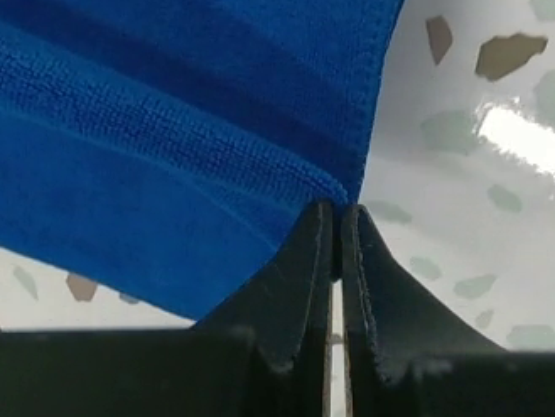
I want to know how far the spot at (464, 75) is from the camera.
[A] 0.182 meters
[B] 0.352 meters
A
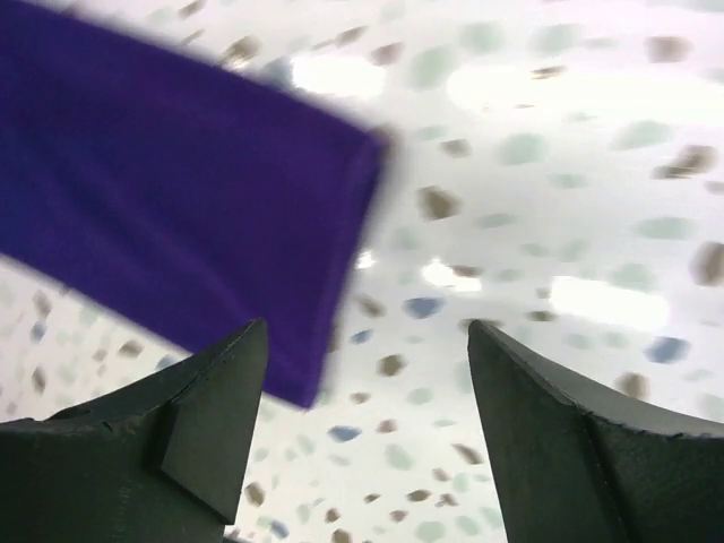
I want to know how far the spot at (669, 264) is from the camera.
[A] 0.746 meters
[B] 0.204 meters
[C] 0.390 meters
B
